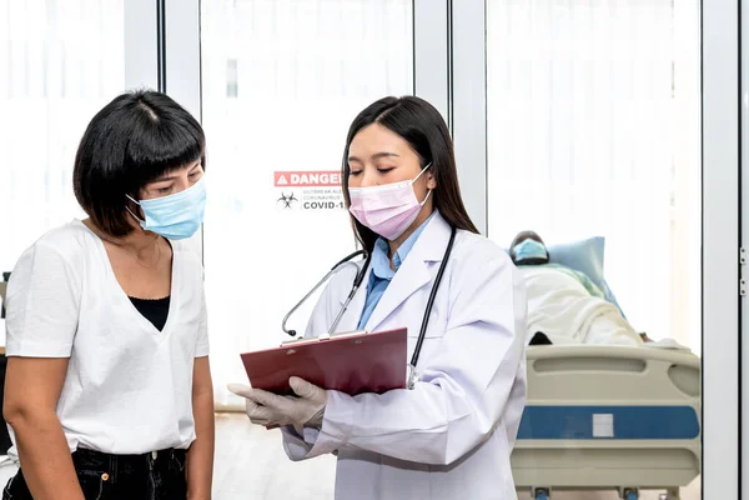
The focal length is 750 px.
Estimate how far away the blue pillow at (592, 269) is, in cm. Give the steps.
Opposite edges: (603, 237), (624, 317)
True size ≈ 26.8 cm
Size in the image = √((624 − 603)² + (317 − 237)²) = 83 px
Depth = focal length × true size / size in the image = 750 × 26.8 / 83 = 242.2 cm
